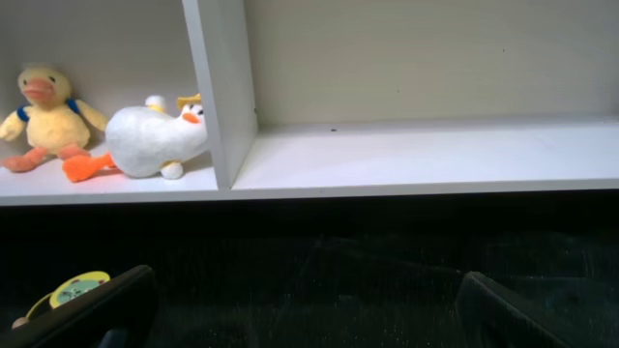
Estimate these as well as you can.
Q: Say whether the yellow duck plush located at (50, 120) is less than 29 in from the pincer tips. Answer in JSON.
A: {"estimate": true}
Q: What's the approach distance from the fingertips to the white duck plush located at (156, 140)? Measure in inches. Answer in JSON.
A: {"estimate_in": 8.9}
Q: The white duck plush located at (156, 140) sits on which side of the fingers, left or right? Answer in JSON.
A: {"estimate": "left"}
